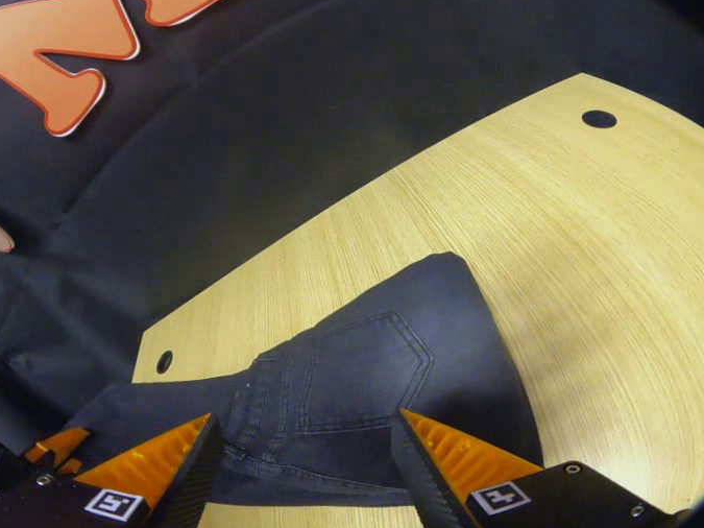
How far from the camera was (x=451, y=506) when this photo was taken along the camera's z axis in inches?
2.76

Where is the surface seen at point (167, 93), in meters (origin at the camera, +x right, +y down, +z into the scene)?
(-0.212, -0.242, 0.311)

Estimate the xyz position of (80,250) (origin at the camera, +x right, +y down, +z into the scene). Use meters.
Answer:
(-0.477, -0.034, 0.450)

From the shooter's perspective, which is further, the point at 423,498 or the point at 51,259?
the point at 51,259

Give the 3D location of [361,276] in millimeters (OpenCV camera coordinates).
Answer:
(12, 16, 403)

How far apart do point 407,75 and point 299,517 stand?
0.591m

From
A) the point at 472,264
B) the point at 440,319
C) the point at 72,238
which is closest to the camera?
the point at 440,319

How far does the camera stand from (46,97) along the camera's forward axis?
0.233 m

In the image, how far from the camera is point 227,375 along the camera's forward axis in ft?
1.313

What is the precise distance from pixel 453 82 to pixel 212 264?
0.527 meters

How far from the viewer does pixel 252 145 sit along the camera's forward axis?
16.13 inches

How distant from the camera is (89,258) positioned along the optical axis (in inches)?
18.40

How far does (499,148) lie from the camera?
40.5 cm

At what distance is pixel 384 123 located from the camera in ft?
1.433

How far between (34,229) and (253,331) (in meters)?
0.451

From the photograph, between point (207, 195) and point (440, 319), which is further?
point (207, 195)

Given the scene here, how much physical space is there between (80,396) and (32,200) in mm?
523

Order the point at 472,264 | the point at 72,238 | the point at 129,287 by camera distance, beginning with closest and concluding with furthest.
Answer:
the point at 472,264
the point at 72,238
the point at 129,287

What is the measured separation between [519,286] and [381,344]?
0.468 ft

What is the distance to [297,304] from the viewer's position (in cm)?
43.3

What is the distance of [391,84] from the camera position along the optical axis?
38.8 cm

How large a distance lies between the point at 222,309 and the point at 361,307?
32.0 centimetres

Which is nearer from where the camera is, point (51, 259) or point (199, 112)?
point (199, 112)
